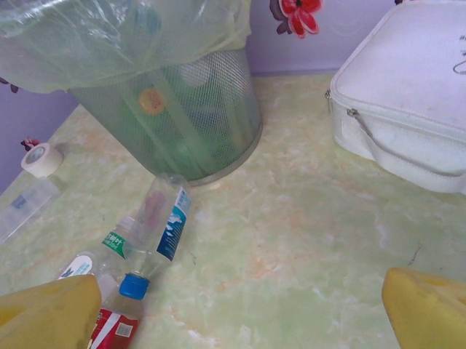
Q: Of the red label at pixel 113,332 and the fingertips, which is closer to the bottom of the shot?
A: the red label at pixel 113,332
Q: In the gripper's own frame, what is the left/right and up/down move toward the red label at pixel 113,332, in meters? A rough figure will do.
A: 0.13 m left / 0.20 m down
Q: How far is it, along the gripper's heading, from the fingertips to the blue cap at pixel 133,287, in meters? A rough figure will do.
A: around 0.17 m
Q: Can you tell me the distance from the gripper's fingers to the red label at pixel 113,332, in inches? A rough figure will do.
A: around 11 in
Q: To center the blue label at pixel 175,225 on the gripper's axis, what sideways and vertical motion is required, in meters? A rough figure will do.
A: 0.08 m left / 0.14 m down
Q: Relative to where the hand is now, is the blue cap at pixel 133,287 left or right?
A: left
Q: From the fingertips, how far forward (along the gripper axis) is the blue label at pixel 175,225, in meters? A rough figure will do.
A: around 0.23 m
